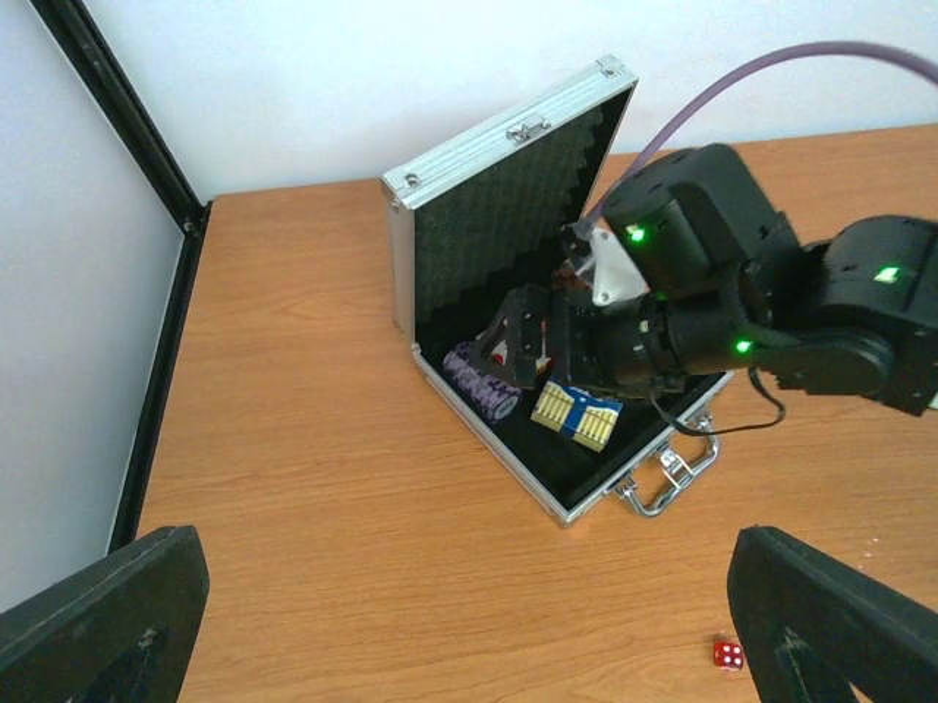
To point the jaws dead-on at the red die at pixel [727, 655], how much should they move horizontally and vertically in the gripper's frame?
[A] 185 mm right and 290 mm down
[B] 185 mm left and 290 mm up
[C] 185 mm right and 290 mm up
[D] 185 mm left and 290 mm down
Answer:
[A]
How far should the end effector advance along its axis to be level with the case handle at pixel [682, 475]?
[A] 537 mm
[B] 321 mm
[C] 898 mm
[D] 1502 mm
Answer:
[B]
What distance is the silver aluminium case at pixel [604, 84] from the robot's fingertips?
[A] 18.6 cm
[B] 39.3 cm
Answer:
[B]
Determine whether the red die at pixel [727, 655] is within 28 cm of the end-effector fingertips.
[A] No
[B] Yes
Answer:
[A]
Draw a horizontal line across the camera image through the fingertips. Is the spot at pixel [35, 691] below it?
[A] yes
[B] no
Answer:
[A]
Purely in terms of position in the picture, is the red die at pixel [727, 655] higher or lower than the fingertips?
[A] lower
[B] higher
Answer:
[A]
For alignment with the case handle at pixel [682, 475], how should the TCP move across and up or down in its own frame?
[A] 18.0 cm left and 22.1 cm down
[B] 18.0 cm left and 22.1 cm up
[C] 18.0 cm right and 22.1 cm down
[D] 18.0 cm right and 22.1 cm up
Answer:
[C]
